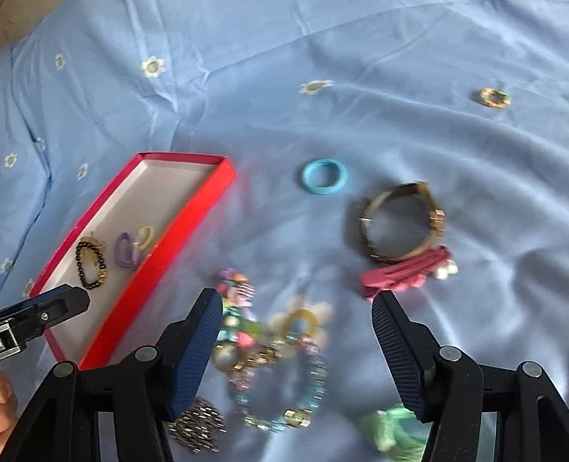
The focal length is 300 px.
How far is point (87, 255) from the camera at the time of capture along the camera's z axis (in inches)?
13.09

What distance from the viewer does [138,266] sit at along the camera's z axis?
30.0 centimetres

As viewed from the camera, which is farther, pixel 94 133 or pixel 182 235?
pixel 94 133

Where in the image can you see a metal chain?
(197, 422)

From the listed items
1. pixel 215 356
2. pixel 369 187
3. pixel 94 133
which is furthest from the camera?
pixel 94 133

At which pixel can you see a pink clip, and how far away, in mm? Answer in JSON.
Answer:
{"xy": [402, 274], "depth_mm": 171}

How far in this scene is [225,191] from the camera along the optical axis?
0.324 metres

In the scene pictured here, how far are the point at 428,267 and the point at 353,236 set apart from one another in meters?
0.063

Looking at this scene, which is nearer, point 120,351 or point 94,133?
point 120,351

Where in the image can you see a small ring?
(494, 98)

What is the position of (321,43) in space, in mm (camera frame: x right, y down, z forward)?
(53, -277, 383)

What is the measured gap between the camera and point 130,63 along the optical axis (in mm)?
471

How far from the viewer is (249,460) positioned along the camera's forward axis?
13.4 centimetres

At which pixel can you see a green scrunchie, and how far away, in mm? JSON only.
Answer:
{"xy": [386, 428], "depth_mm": 110}

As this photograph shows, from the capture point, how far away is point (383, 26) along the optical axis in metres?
0.338

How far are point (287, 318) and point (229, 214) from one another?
13.5cm

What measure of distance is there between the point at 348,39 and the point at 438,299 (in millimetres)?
374

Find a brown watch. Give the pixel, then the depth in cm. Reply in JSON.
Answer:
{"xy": [402, 221], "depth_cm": 20.2}

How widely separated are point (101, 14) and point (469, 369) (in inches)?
29.44

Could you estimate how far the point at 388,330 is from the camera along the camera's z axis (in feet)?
0.312

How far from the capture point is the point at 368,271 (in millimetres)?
179

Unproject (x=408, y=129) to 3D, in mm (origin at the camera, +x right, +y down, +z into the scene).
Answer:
(111, -90, 244)

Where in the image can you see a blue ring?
(326, 176)
